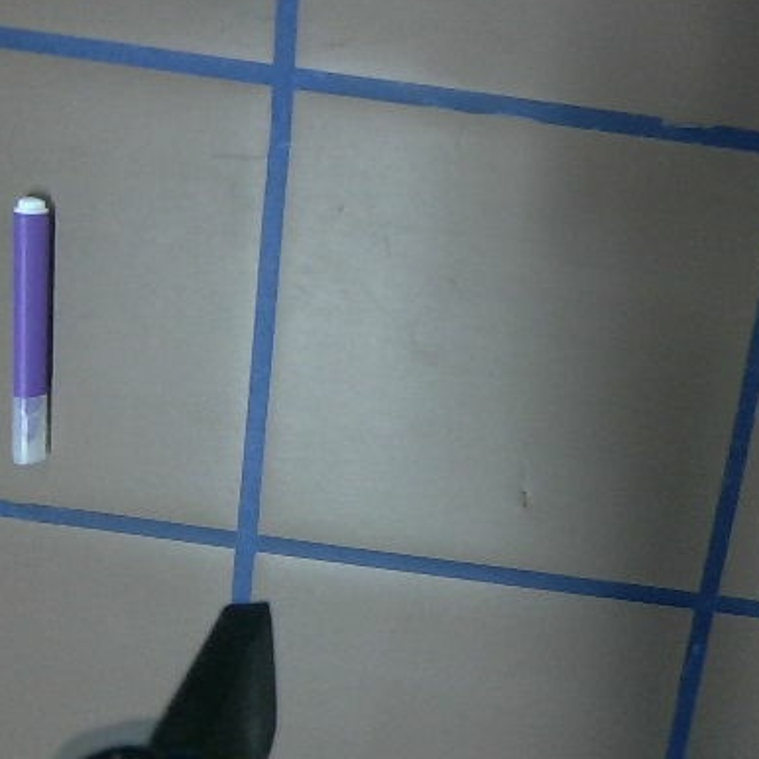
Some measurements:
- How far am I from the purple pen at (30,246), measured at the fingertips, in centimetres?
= 35.0
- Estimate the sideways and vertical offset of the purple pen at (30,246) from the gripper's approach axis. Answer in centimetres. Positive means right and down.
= [-21.9, -5.0]
